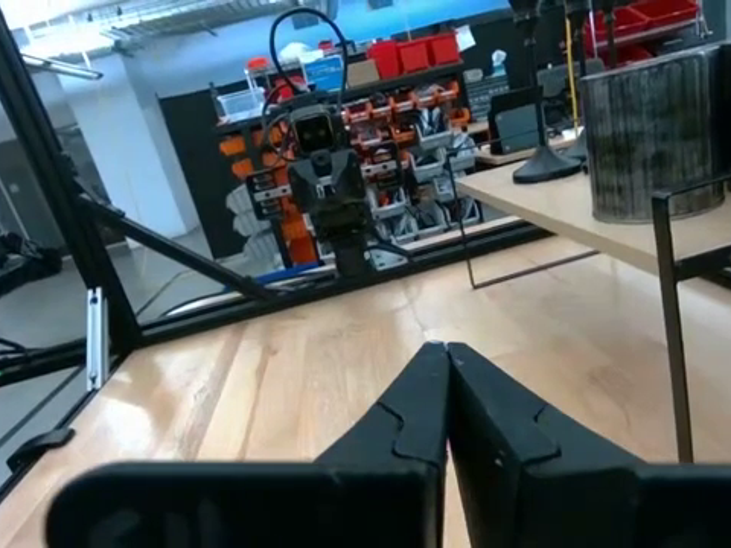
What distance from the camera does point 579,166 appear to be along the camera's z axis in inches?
18.34

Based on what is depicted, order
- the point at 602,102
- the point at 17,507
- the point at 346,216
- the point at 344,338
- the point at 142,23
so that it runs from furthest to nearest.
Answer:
1. the point at 142,23
2. the point at 346,216
3. the point at 344,338
4. the point at 17,507
5. the point at 602,102

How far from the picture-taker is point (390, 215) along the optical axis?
2420mm

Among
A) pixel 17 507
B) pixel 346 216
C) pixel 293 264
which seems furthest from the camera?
pixel 293 264

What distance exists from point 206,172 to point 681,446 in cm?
482.8

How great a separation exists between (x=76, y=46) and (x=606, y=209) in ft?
18.110

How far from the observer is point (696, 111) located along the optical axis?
25.7 centimetres

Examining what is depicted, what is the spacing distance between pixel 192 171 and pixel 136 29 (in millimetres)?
1385

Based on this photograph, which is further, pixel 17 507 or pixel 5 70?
pixel 5 70

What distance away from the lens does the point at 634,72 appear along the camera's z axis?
0.844 feet

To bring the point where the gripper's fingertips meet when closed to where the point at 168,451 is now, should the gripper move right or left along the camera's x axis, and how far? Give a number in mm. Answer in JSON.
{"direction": "left", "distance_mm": 203}

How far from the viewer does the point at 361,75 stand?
7.538 ft

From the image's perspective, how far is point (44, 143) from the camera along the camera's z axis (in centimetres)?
68.3

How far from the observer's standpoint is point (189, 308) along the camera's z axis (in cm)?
86.3

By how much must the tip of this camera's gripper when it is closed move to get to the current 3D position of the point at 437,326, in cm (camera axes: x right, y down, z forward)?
(6.9, 4.2, 46.6)

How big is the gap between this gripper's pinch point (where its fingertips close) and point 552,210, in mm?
294

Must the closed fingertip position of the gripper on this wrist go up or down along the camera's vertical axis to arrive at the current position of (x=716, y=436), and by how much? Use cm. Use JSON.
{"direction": "down", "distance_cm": 8.6}

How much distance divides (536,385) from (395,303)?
29.3 cm

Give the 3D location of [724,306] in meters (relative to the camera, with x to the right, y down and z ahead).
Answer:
(0.341, 0.031, 0.443)

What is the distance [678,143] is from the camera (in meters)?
0.262

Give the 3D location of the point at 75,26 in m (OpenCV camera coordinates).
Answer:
(-2.615, -2.237, 4.577)

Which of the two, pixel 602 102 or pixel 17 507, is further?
pixel 17 507

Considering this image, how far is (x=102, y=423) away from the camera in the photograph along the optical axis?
1.850ft

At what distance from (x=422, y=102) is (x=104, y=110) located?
3.742 m

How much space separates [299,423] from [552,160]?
1.158 ft

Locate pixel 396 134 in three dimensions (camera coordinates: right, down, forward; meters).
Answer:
(0.151, -0.657, 2.319)
